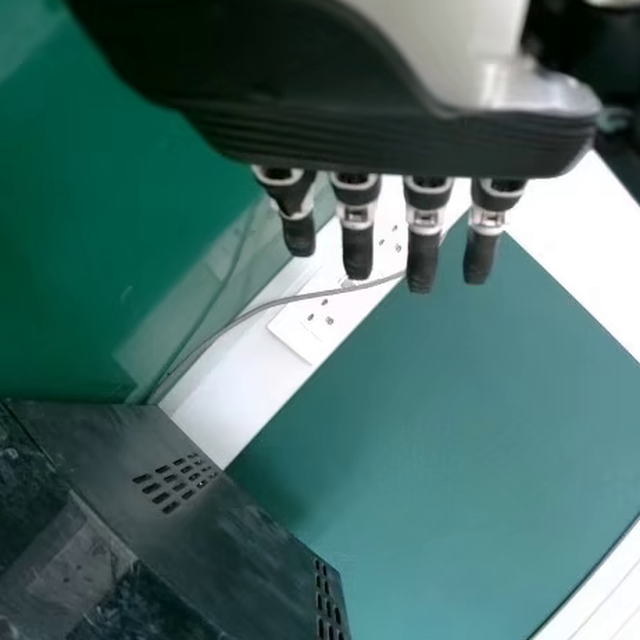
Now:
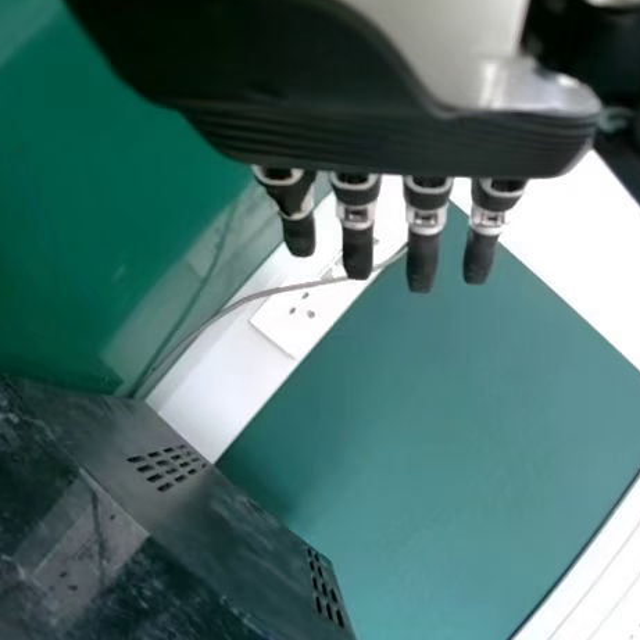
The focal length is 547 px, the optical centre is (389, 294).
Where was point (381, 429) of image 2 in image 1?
[397, 439]
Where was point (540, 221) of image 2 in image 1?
[569, 231]
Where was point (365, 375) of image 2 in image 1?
[383, 384]
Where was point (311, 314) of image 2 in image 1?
[330, 321]
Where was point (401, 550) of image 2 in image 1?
[412, 560]
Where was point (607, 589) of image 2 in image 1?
[617, 606]
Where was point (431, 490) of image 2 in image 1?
[444, 502]
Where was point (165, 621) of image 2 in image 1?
out of view
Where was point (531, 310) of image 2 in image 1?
[555, 323]
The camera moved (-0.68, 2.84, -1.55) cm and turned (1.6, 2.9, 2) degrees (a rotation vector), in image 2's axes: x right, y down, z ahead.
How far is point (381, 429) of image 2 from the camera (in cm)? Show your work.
In image 1: (397, 439)
Lens distortion: small
With the camera's turn undone = (397, 439) rotated by (-1.6, -2.9, -2) degrees = (375, 456)
Shift in y = 456 − 429 = 27 px
Pixels from centre = 456 − 294 = 162 px
Depth = (focal length × move down − pixels from centre × move ahead) ÷ shift = (547 × 2.84 − 162 × (-1.55)) ÷ 27 = (1553.48 − (-251.1)) ÷ 27 = 1804.58 ÷ 27 = 66.8 cm
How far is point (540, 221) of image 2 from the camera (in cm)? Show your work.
In image 1: (569, 231)
Lens distortion: too large to triangulate
Estimated depth ≈ 73.5 cm
